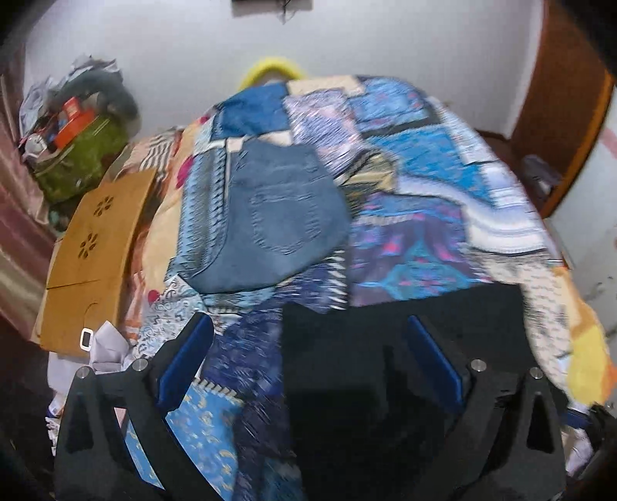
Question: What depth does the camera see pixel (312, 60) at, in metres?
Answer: 1.035 m

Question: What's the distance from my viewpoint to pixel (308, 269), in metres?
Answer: 0.304 m

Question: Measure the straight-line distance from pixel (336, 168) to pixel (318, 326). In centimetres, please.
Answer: 34.7 cm

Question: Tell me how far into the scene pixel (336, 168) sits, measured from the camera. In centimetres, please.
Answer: 45.6 cm

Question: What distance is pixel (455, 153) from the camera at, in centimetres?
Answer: 44.4 cm

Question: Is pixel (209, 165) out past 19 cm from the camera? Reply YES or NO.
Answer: YES

